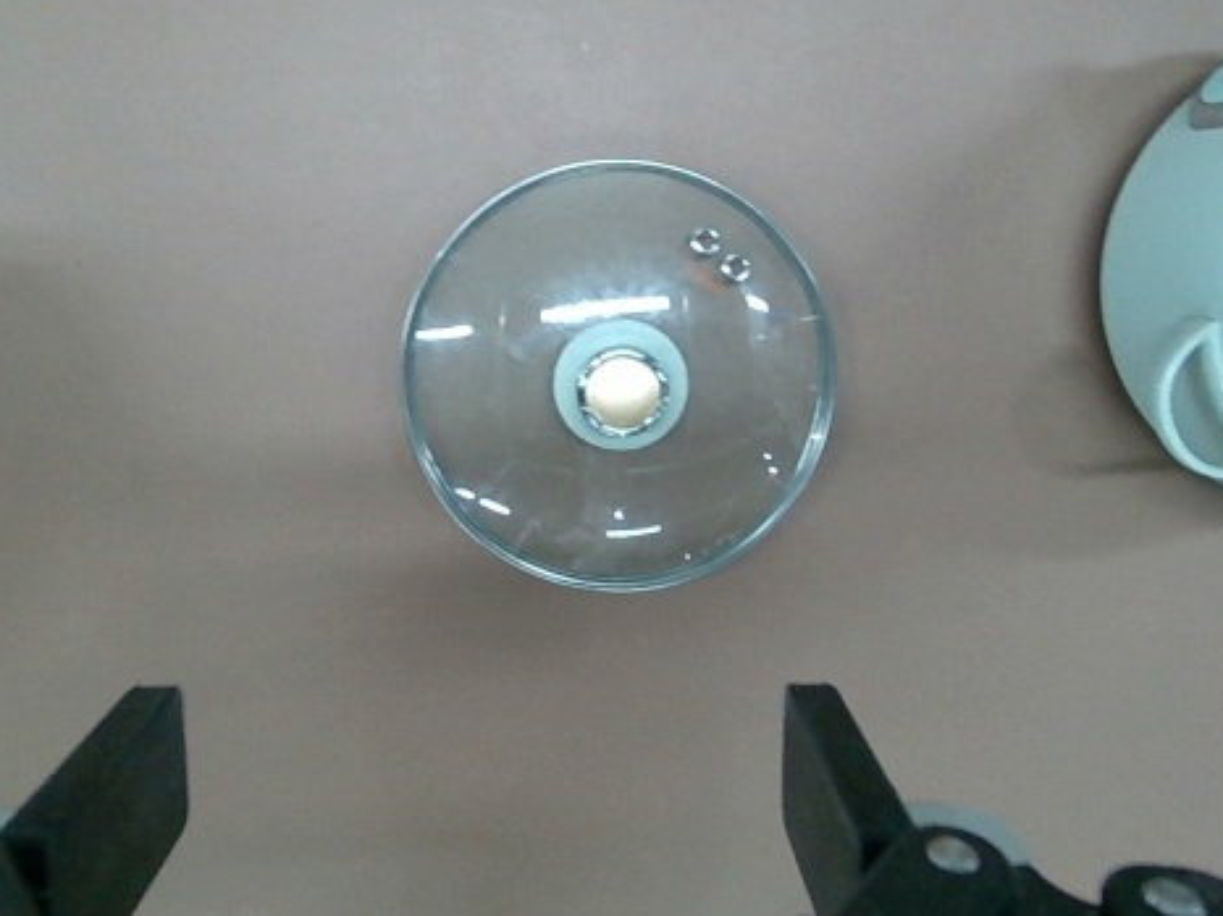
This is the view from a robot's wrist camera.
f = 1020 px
### Tell me how wide the lid is.
0.235 meters

### What's the camera's distance to the lid?
0.503 meters

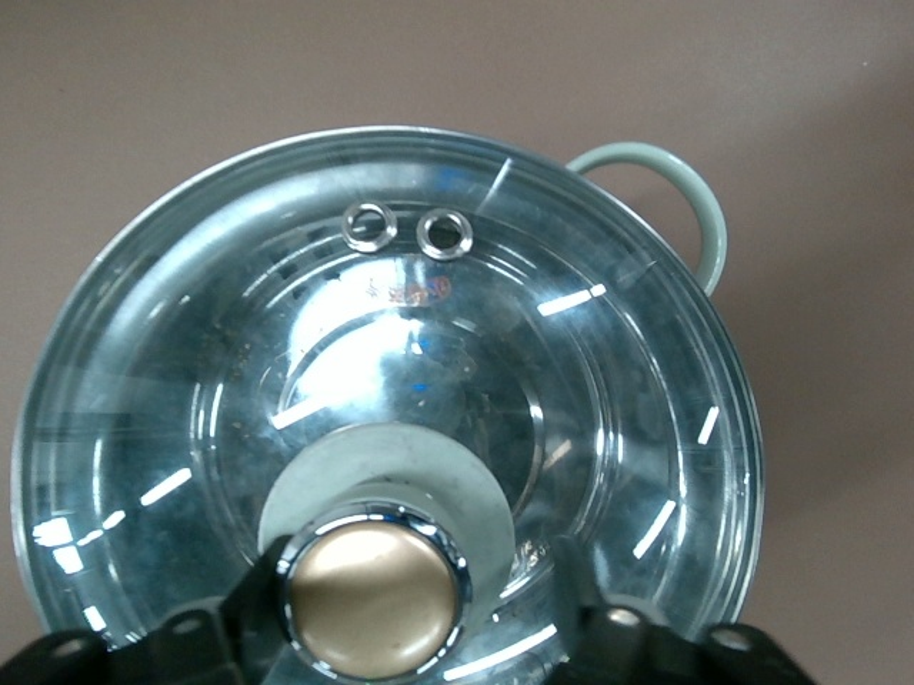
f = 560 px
### Tell me how wide the tan-topped knob is.
0.037 meters

### What's the camera's distance to the tan-topped knob?
0.125 meters

